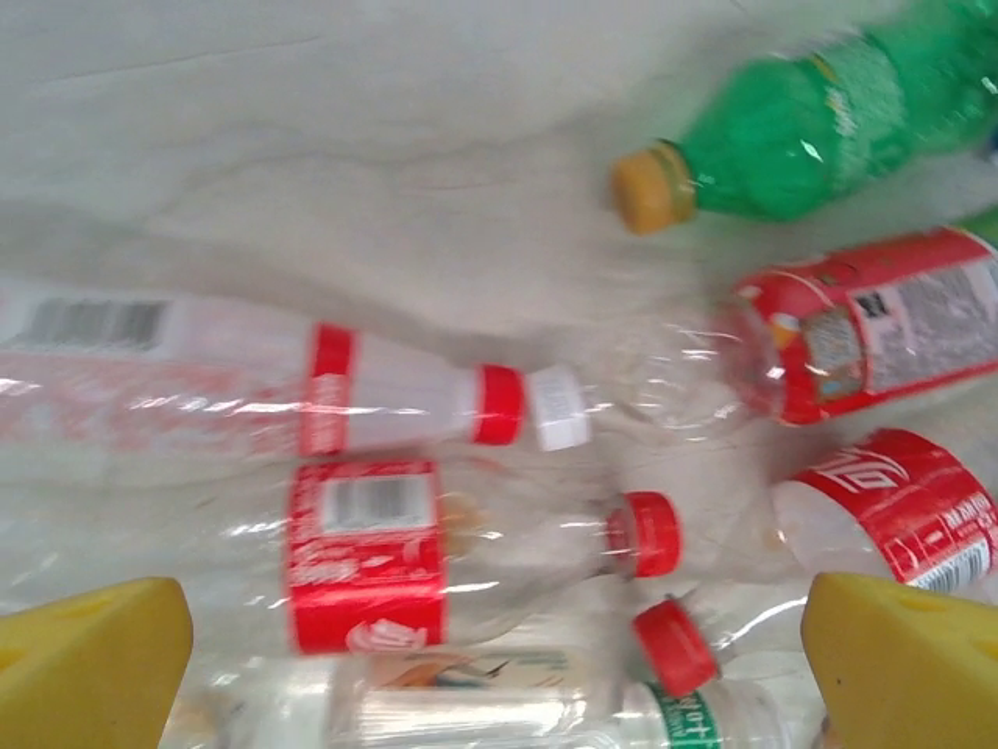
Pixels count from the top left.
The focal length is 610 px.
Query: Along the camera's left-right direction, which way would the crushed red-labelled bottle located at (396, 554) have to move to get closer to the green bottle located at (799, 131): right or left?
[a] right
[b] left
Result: a
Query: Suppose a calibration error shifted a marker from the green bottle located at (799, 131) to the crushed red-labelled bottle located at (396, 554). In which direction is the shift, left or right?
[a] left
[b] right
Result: a
